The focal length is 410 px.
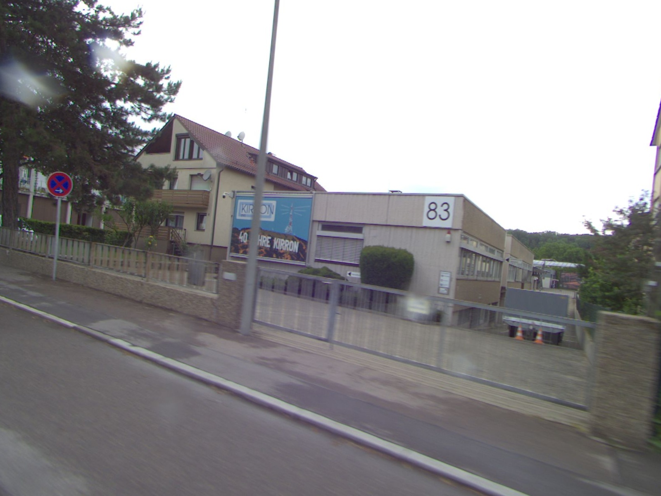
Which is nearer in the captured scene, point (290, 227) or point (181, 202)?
point (290, 227)

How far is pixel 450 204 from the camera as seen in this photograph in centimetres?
1642

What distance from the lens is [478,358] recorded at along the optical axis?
27.5ft

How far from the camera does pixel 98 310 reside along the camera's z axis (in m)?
7.32

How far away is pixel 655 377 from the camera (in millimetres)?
4095

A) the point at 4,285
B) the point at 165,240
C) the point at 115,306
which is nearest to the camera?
the point at 115,306

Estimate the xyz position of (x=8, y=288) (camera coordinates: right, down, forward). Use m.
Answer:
(-6.82, 0.83, 8.50)

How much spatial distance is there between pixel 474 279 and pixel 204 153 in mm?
19914

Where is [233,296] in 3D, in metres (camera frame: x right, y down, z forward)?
(-1.71, 0.83, 7.13)

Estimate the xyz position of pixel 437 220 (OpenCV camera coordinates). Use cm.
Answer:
(435, -109, 1670)

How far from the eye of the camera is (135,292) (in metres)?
8.62

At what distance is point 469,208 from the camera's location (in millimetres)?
17238

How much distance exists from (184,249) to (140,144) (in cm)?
1466

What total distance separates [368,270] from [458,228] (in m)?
3.89

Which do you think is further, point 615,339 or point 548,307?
point 548,307

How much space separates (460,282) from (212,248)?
1779 centimetres

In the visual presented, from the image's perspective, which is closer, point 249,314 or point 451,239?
point 249,314

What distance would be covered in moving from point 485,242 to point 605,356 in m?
17.4

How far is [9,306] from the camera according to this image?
709 centimetres

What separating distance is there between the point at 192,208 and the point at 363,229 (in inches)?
620

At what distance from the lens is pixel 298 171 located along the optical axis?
122 feet

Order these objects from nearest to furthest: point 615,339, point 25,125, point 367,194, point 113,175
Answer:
1. point 615,339
2. point 25,125
3. point 113,175
4. point 367,194

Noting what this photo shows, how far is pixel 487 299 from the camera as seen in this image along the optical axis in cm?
2263
